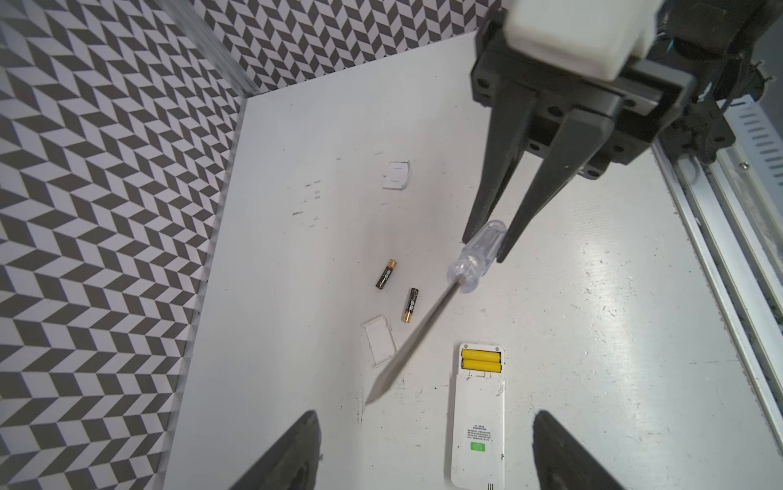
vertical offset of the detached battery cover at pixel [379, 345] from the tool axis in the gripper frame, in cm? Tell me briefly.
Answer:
Shift 16.5 cm down.
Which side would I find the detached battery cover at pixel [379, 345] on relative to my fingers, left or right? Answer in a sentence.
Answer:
The side of the gripper that the detached battery cover at pixel [379, 345] is on is the left.
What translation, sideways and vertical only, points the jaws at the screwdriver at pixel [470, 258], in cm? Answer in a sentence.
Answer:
Pointing the fingers straight at the screwdriver at pixel [470, 258] calls for a shift of 3.0 cm to the right and 2.4 cm up.
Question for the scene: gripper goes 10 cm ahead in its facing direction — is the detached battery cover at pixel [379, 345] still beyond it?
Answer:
yes
